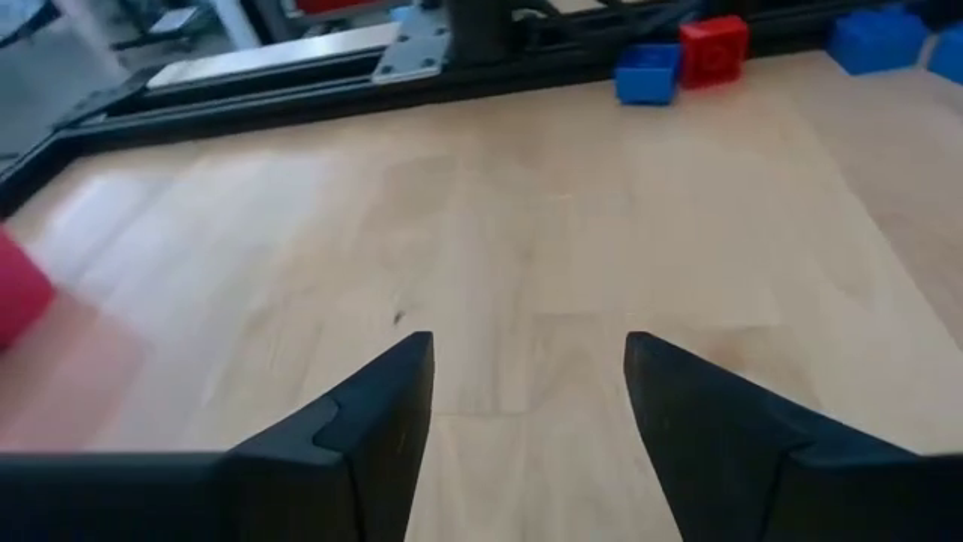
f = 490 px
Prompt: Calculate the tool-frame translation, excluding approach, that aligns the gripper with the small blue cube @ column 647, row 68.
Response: Right by 3.2 inches, up by 2.8 inches

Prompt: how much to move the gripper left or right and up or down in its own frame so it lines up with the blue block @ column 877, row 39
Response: Right by 7.8 inches, up by 3.4 inches

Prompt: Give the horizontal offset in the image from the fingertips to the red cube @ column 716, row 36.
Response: Right by 4.7 inches

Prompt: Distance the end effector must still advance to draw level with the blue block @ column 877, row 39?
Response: 7.4 inches

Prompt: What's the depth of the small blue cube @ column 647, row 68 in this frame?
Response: 10.8 inches

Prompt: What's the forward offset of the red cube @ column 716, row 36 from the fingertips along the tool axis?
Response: 8.0 inches

